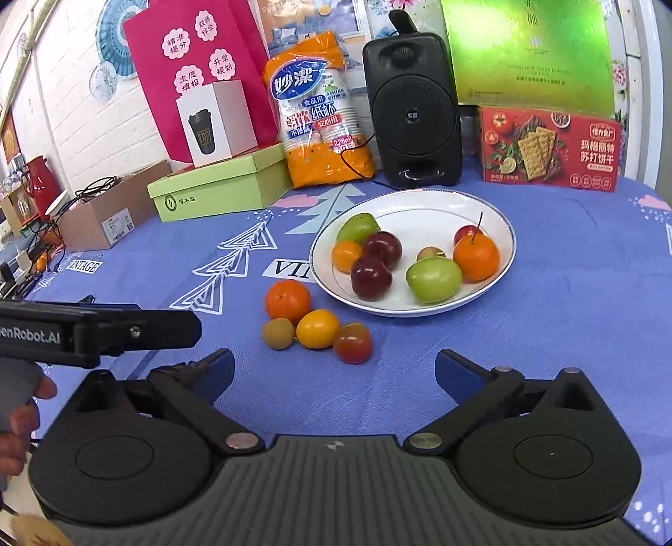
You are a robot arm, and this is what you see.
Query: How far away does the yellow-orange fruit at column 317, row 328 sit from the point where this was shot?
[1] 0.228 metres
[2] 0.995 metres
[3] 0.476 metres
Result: [1]
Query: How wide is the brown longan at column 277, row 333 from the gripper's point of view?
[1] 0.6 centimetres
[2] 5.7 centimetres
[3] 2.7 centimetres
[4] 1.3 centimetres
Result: [3]
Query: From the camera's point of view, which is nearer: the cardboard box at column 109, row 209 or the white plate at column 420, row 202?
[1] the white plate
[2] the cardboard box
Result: [1]
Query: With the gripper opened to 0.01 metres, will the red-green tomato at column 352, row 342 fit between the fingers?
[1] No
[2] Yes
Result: [1]
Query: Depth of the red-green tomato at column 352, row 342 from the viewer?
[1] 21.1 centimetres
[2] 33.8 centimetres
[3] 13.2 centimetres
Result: [1]
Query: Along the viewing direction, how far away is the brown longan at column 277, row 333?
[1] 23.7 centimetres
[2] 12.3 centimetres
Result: [1]
